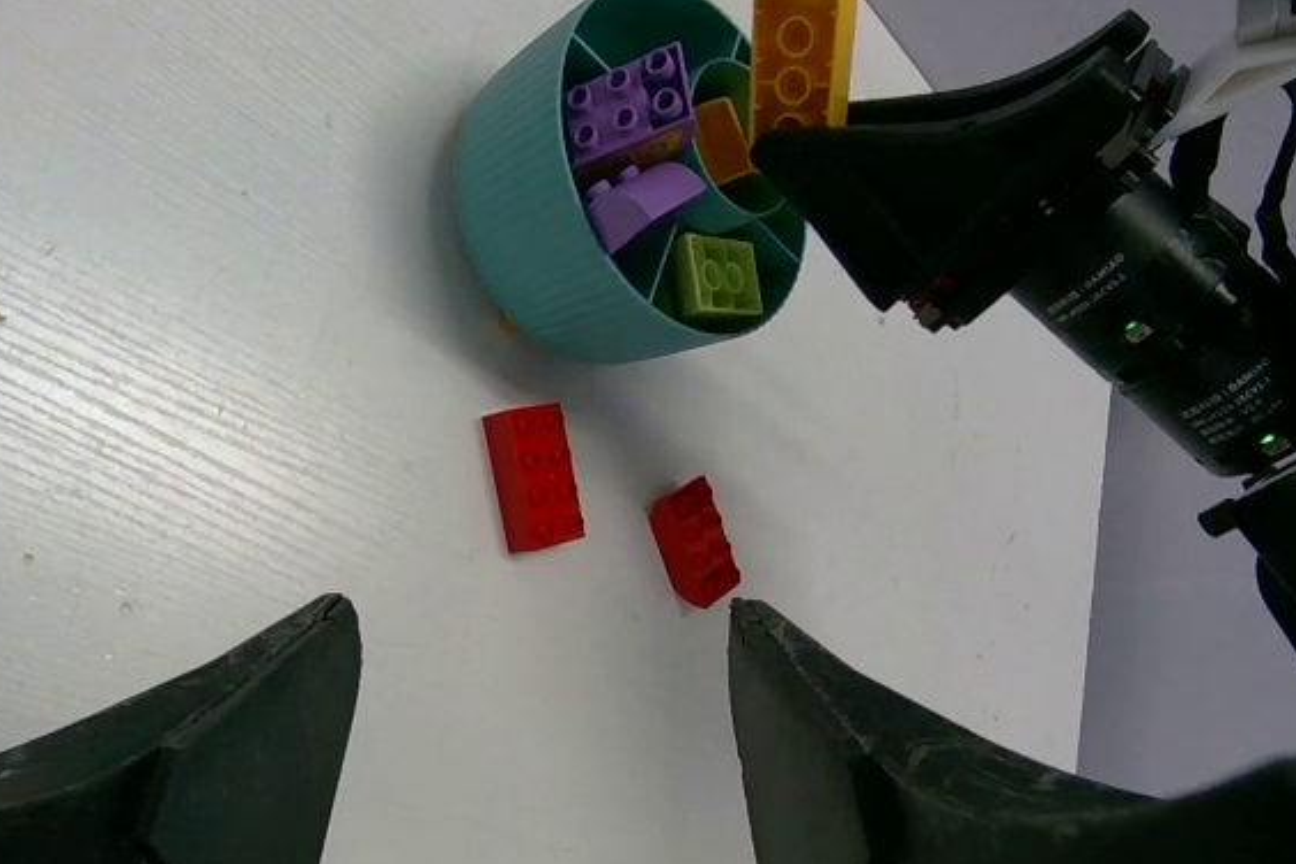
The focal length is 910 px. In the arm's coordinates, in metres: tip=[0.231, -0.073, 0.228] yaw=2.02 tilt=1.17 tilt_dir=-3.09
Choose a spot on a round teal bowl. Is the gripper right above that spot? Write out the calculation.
Round teal bowl: at (534, 242)
Spot straight below the gripper: (142, 623)
Error right in the picture: about 0.115 m
Error up in the picture: about 0.150 m
Picture right, in the arm's axes = (cos(yaw), sin(yaw)) = (cos(2.02), sin(2.02)) = (-0.434, 0.901)
Picture up, in the arm's axes = (-sin(yaw), cos(yaw)) = (-0.901, -0.434)
Move = error right * picture right + error up * picture up = 0.115 * (-0.434, 0.901) + 0.150 * (-0.901, -0.434) = (-0.185, 0.039) m
Target = tip + move = (0.231, -0.073) + (-0.185, 0.039) = (0.046, -0.034) m
Distance to move = sqrt((-0.185)^2 + 0.039^2) = 0.189 m
Lined up (within 0.02 m)? 0.189 >= 0.02, so no
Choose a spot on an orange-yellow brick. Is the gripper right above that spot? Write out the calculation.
Orange-yellow brick: at (803, 49)
Spot straight below the gripper: (142, 623)
Error right in the picture: about 0.153 m
Error up in the picture: about 0.197 m
Picture right, in the arm's axes = (cos(yaw), sin(yaw)) = (cos(2.02), sin(2.02)) = (-0.434, 0.901)
Picture up, in the arm's axes = (-sin(yaw), cos(yaw)) = (-0.901, -0.434)
Move = error right * picture right + error up * picture up = 0.153 * (-0.434, 0.901) + 0.197 * (-0.901, -0.434) = (-0.244, 0.052) m
Target = tip + move = (0.231, -0.073) + (-0.244, 0.052) = (-0.013, -0.021) m
Distance to move = sqrt((-0.244)^2 + 0.052^2) = 0.249 m
Lined up (within 0.02 m)? 0.249 >= 0.02, so no
